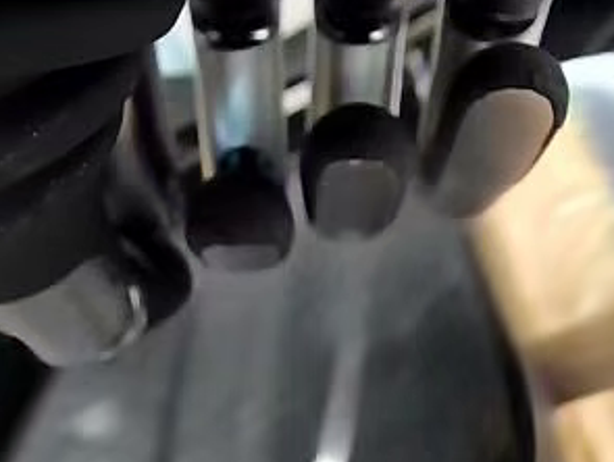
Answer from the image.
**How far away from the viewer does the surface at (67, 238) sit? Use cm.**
9 cm

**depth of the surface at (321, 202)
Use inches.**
4 in

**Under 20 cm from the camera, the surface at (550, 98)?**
Yes

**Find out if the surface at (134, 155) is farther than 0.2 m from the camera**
No

